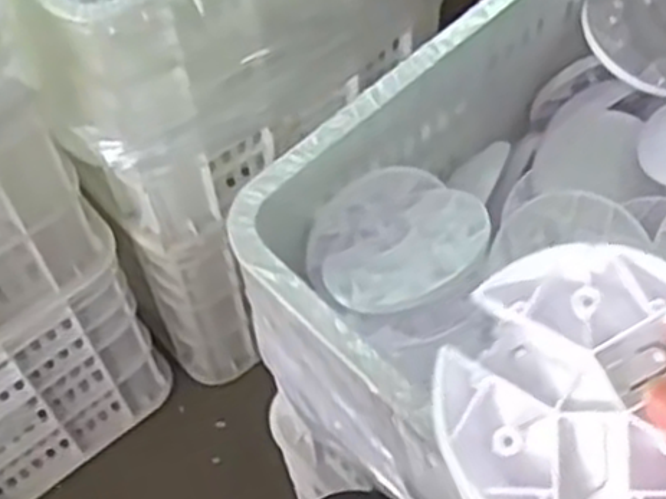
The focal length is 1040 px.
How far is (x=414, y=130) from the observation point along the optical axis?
27.13 inches

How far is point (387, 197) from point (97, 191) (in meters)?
0.353

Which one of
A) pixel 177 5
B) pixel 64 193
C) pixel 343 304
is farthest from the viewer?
pixel 64 193

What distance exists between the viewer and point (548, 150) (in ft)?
2.353

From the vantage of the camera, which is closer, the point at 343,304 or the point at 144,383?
the point at 343,304

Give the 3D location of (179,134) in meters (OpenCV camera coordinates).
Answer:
(-0.117, -0.088, 0.809)

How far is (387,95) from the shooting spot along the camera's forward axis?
63.8 cm

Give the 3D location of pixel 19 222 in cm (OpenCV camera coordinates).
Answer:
(-24.0, -2.1, 81.9)

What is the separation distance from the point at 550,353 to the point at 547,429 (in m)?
0.028

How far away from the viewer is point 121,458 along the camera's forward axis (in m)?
1.146

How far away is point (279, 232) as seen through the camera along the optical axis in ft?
2.138

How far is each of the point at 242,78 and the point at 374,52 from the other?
0.578 feet

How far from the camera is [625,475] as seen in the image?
0.355 metres

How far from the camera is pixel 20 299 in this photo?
88.9cm

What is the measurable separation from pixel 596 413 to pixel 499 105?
421 mm

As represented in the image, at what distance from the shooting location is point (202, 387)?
3.819 ft

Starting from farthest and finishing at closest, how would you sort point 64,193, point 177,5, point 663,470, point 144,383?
point 144,383, point 64,193, point 177,5, point 663,470

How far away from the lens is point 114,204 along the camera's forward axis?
937 millimetres

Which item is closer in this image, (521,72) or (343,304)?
(343,304)

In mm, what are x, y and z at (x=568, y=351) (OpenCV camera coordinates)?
(84, 36, 367)

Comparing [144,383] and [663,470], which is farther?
[144,383]

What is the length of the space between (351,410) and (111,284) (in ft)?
1.410

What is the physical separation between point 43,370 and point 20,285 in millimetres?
130
